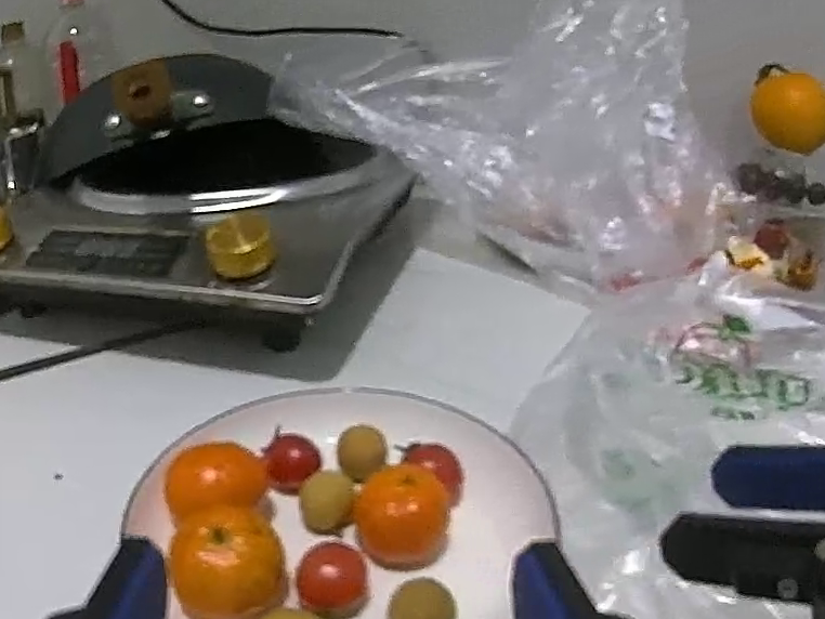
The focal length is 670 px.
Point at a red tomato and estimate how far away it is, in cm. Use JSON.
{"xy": [335, 574], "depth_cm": 24.0}
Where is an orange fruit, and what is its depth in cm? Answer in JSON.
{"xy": [401, 515], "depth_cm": 25.5}
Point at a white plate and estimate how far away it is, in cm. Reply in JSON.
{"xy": [502, 510], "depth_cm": 28.4}
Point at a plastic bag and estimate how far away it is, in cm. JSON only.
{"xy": [568, 148], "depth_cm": 45.4}
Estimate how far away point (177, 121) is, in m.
0.525
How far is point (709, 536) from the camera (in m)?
0.135
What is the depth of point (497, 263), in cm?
56.5
